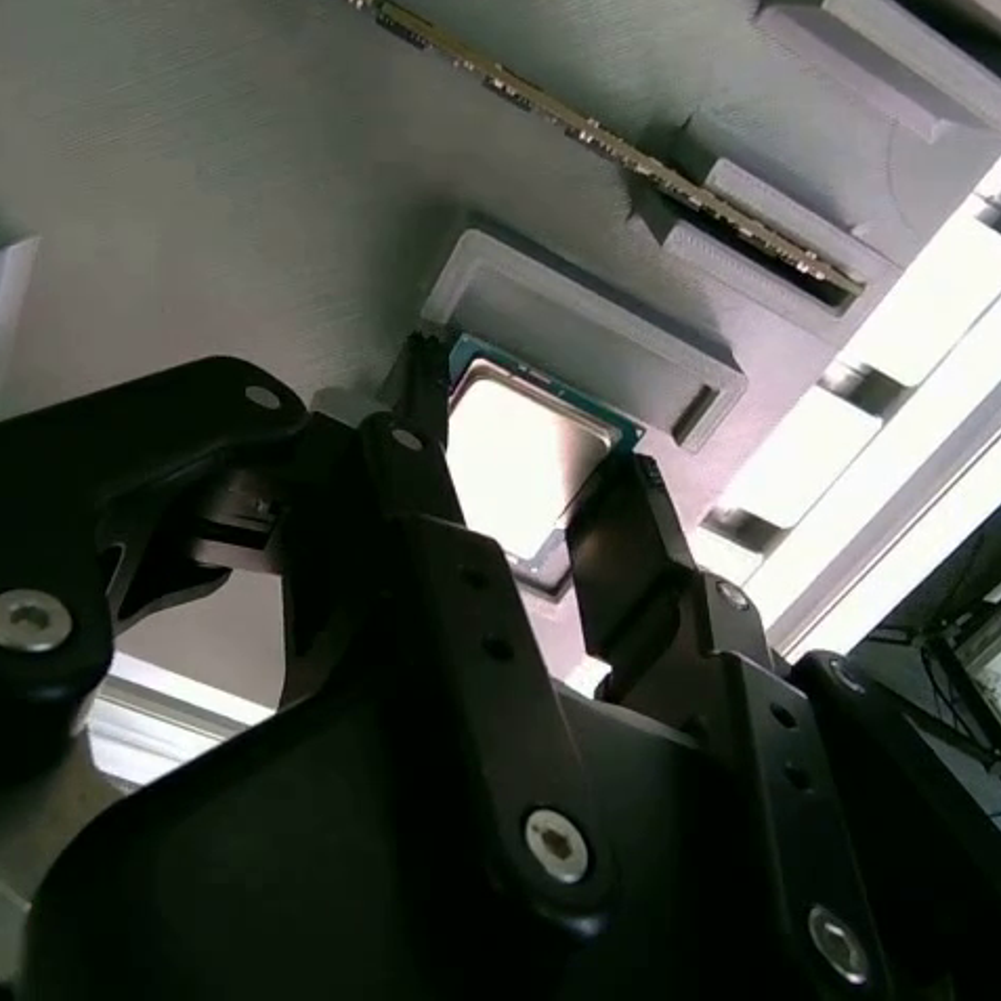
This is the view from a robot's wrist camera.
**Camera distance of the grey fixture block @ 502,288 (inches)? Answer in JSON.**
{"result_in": 5.6}

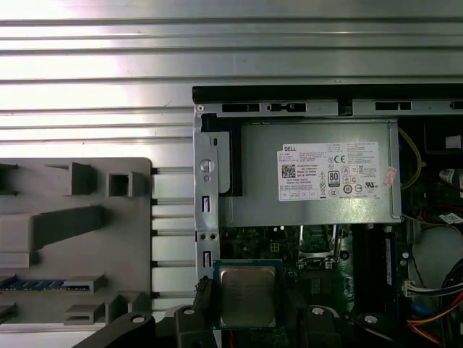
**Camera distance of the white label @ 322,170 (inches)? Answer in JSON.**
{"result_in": 8.5}

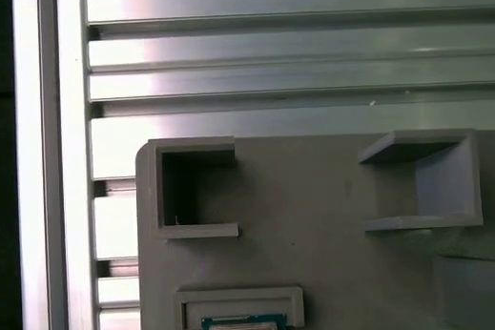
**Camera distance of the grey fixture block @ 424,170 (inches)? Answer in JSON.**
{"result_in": 6.8}

